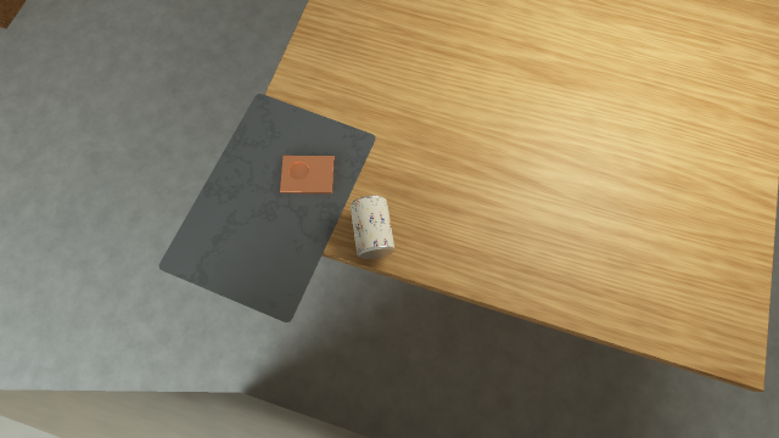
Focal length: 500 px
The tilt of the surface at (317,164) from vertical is 90 deg.
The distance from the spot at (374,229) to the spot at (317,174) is 19.9 cm.
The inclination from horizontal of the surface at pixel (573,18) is 0 deg.
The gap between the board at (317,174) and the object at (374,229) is 6.1 cm.
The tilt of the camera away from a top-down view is 19 deg.
